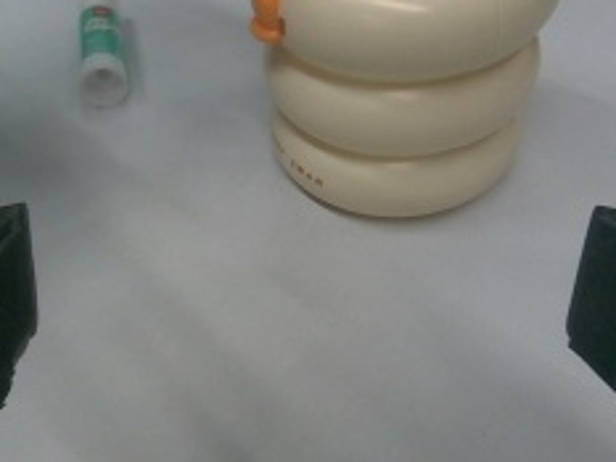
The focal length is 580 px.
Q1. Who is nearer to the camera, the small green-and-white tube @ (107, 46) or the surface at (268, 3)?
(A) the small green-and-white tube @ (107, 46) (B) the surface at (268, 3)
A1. B

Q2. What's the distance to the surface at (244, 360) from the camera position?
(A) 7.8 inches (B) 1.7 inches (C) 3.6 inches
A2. A

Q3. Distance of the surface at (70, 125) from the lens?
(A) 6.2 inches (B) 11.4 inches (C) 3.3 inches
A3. B

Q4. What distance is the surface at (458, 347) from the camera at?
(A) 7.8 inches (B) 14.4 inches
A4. A

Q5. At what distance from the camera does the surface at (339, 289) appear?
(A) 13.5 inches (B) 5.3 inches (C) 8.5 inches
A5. C

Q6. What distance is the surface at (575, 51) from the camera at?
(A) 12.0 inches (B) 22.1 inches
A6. A

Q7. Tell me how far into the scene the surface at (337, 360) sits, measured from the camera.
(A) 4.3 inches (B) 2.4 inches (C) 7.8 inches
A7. C

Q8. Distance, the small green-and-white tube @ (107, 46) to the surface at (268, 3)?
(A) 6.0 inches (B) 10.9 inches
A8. A

